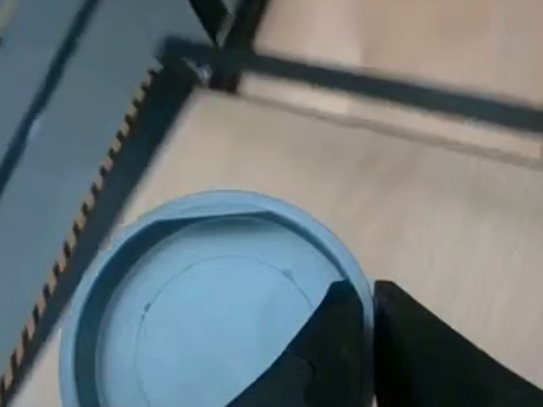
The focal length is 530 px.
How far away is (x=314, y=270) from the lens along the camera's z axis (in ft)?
0.376

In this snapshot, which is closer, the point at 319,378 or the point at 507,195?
the point at 319,378

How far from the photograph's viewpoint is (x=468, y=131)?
0.369 m

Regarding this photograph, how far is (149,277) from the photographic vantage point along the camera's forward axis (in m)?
0.124

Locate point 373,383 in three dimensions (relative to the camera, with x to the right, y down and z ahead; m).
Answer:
(0.018, 0.032, 0.092)

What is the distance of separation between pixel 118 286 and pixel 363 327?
64mm

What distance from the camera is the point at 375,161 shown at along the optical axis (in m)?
0.213

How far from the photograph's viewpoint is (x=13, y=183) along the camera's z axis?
1684mm

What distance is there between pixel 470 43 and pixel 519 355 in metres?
0.309

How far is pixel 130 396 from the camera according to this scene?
0.120 m

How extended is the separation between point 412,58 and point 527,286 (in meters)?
0.286

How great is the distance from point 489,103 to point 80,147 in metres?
1.639

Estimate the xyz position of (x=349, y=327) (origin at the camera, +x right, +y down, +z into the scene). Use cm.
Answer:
(1.2, 1.9, 8.2)

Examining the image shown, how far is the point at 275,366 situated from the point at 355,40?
1.353ft

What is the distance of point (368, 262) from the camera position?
19.3 cm

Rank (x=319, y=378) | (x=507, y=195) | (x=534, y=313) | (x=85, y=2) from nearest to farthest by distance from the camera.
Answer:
(x=319, y=378)
(x=534, y=313)
(x=507, y=195)
(x=85, y=2)

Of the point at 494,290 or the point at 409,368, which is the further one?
the point at 494,290

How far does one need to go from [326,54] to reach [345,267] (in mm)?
367

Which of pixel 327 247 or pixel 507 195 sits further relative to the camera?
pixel 507 195

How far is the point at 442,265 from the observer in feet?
0.604

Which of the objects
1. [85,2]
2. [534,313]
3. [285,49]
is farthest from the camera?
[85,2]

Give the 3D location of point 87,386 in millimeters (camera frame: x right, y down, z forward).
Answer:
(-40, 40, 119)

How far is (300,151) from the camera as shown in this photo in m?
0.227
